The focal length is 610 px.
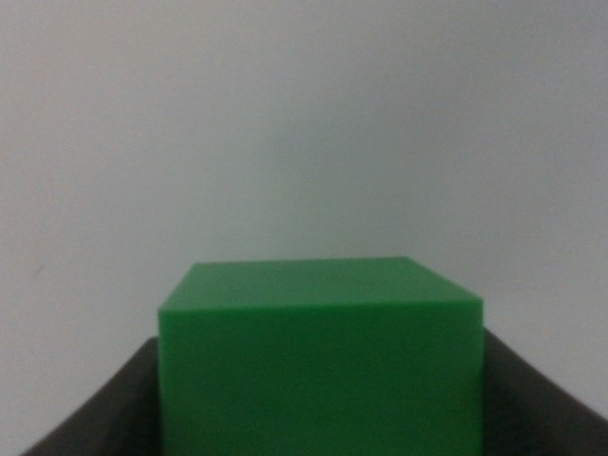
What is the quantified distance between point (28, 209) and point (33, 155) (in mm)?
15

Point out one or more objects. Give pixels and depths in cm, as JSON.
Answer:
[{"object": "green cube", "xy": [321, 367], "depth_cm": 9.1}]

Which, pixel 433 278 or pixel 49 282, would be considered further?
pixel 49 282

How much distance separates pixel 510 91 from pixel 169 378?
0.432 feet

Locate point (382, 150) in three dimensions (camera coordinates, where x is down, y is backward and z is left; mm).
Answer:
(-22, -175, -22)

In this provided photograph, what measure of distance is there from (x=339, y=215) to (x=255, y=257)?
0.027m

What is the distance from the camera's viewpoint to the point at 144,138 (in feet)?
0.554

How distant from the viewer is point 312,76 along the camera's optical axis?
170 mm

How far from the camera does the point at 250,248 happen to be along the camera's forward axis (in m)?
0.173

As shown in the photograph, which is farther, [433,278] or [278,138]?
[278,138]

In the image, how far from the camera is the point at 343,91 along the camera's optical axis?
0.568 feet

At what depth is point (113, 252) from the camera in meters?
0.172

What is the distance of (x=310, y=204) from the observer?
6.77 inches

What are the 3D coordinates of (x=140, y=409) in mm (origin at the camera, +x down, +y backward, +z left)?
(28, -93, 25)

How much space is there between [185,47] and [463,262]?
0.100 meters

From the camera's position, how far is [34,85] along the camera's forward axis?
6.55 inches

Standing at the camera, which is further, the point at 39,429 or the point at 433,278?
the point at 39,429

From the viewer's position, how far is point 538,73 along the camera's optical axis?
17.7 centimetres
